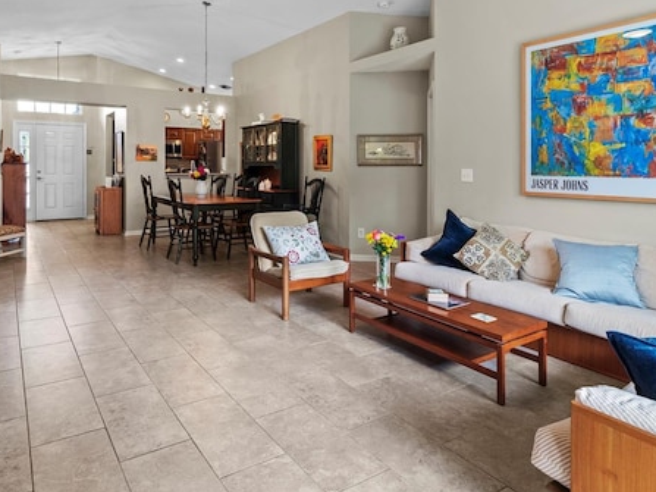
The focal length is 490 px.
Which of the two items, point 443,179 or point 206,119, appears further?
point 206,119

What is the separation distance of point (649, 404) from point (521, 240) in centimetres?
302

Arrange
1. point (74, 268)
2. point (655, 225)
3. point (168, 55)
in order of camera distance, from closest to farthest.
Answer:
point (655, 225)
point (74, 268)
point (168, 55)

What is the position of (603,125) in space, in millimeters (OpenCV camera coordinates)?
(2065, -907, 3846)

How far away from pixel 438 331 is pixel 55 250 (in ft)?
20.3

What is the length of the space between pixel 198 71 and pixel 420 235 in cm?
647

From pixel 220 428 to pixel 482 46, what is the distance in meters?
4.08

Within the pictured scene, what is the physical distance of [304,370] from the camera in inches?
119

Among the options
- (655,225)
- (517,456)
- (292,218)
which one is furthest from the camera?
(292,218)

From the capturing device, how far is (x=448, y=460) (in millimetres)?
2136

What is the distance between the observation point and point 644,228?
3.70m

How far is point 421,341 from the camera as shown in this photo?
316 cm

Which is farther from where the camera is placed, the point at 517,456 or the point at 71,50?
the point at 71,50

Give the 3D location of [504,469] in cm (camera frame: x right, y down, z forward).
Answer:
(73, 93, 209)

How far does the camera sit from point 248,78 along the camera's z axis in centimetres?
890

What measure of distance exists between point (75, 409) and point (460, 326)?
218 cm

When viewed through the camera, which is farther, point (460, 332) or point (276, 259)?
point (276, 259)

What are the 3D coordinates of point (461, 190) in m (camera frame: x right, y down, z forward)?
(1.30, -0.55, 4.92)

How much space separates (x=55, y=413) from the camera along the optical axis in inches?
93.9

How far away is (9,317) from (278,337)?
2317 millimetres

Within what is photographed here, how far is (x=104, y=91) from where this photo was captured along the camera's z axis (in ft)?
27.4

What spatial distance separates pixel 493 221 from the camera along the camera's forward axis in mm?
4645

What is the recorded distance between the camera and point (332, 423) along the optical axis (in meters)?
2.41
